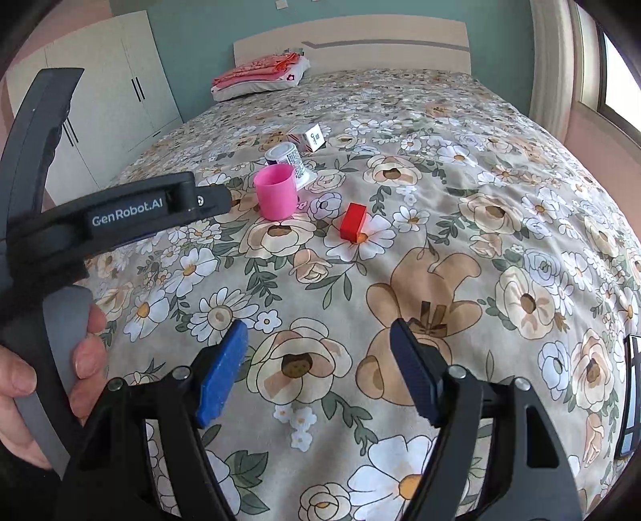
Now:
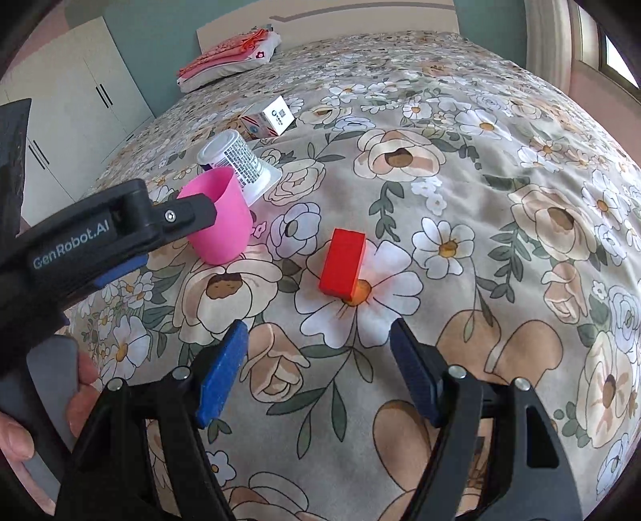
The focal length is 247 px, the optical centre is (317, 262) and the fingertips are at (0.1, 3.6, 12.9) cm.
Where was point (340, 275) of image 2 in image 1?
[351, 224]
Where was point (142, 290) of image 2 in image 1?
[210, 234]
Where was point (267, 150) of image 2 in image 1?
[306, 160]
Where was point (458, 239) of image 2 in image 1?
[419, 217]
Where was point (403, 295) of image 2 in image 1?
[385, 238]
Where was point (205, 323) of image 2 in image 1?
[267, 247]
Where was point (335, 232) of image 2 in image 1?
[350, 204]
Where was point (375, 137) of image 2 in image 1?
[379, 160]
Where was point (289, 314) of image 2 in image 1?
[319, 246]
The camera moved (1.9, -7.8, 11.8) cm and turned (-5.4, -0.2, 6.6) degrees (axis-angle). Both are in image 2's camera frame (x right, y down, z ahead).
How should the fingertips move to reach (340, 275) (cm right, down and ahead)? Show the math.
Match in image 1: (351, 224)
Lens distortion: small
With the camera's turn undone = (351, 224) rotated by (5.4, 0.2, -6.6) degrees = (347, 196)
Shift in y = 196 − 275 = -79 px
Pixels from centre = 196 − 262 = -66 px
Depth = (focal length × move down − pixels from centre × move ahead) / shift = (247 × (-7.8) − (-66) × 11.8) / (-79) = (-1926.6 − (-778.8)) / (-79) = -1147.8 / (-79) = 14.5 cm
Right of the camera = (x − centre x) × depth / focal length = (340 − 317) × 14.5 / 247 = 1.4 cm
Down from the camera = (y − centre y) × depth / focal length = (275 − 262) × 14.5 / 247 = 0.8 cm
From the fingertips = (right, down, depth) − fingertips = (1.4, 0.8, 14.5) − (0.1, 3.6, 12.9) = (1.3, -2.8, 1.6) cm
If I closed now, would that point be between the fingertips? no
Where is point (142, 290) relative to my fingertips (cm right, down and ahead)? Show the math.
Match in image 1: (210, 234)
Lens distortion: too large to triangulate
Depth by eye ≈ 19.1 cm
Right of the camera ≈ -16.8 cm
Down from the camera ≈ 2.7 cm
From the fingertips = (right, down, depth) − fingertips = (-16.8, 2.7, 19.1) − (0.1, 3.6, 12.9) = (-16.9, -0.9, 6.2) cm
If I closed now, would that point be between the fingertips? no
